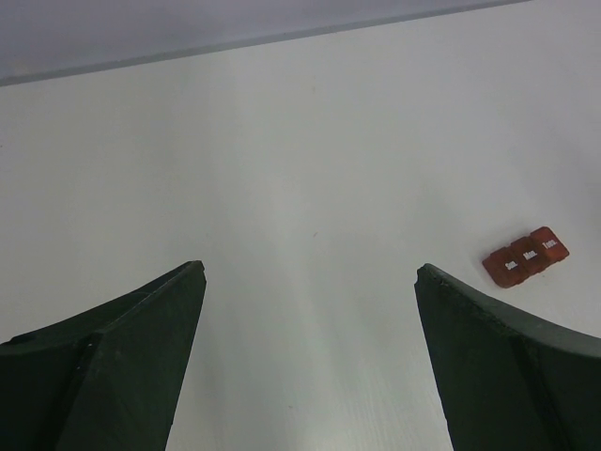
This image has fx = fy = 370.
### How far back from the lens is point (156,287)? Measure in inches. A rough figure will do. Number only.
4

### How far back from the lens is point (131,129)? Measure in inches. A rough figure will do. Number only.
19

### How far back from the lens is point (268,406)? Measure in inches. A rough figure will do. Number only.
13

